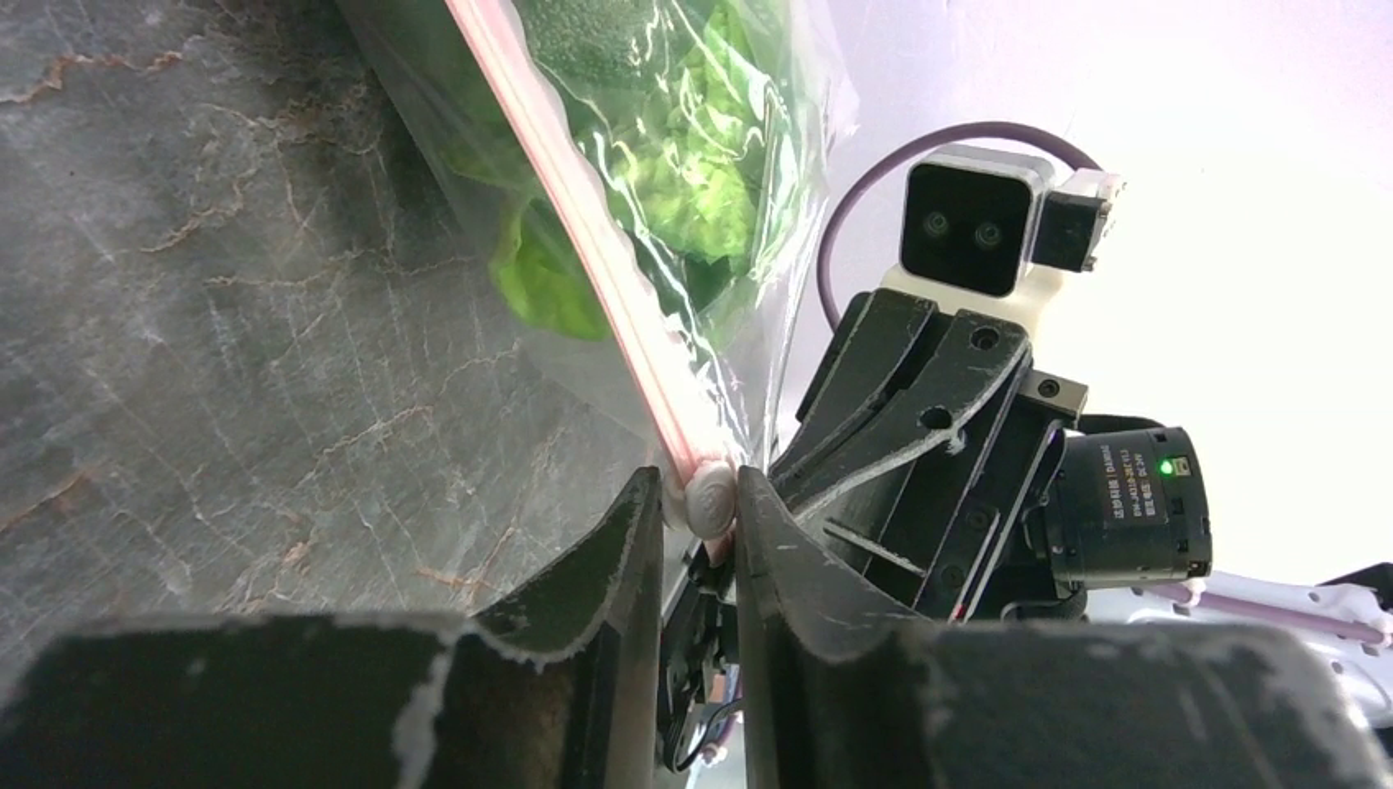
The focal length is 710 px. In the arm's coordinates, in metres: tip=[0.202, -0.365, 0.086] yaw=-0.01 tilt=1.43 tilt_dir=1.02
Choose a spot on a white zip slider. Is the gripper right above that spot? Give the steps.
White zip slider: at (712, 492)
Spot straight below the gripper: (383, 488)
Error right in the image ≈ -0.011 m (as if seen from straight overhead; perspective puts the point's pixel right of the landing spot)
Error up in the image ≈ -0.001 m
Image right, in the arm's axes = (cos(yaw), sin(yaw)) = (cos(-0.01), sin(-0.01)) = (1.000, -0.010)
Image up, in the arm's axes = (-sin(yaw), cos(yaw)) = (0.010, 1.000)
Move = error right · image right + error up · image up = -0.011 · (1.000, -0.010) + (-0.001) · (0.010, 1.000) = (-0.011, -0.001) m
Goal = tip + move = (0.202, -0.365) + (-0.011, -0.001) = (0.191, -0.366) m
Length of the move = √((-0.011)² + (-0.001)²) = 0.011 m
Lined up (within 0.02 m)? 0.011 < 0.02, so yes
